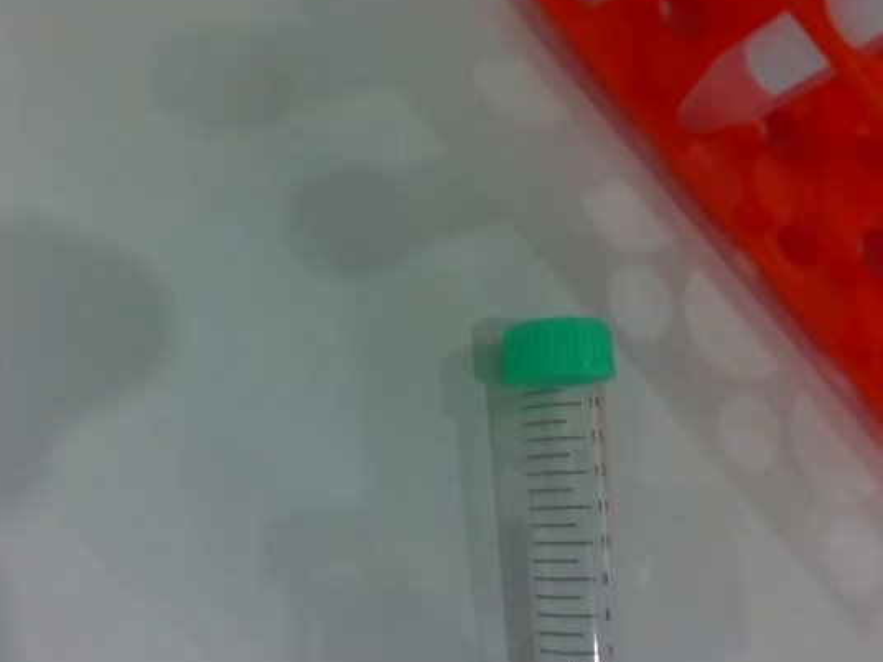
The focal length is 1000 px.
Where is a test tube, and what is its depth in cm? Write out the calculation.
Pixel: (547, 402)
Edges: (497, 509), (607, 508)
Apparent size = sqrt((607 - 497)^2 + (509 - 508)^2) = 110 px
True size: about 2.2 cm
Distance from the camera = focal length * true size / apparent size = 1000 * 2.2 / 110 = 20.0 cm
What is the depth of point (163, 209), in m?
0.179
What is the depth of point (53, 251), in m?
0.171
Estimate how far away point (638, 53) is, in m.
0.214
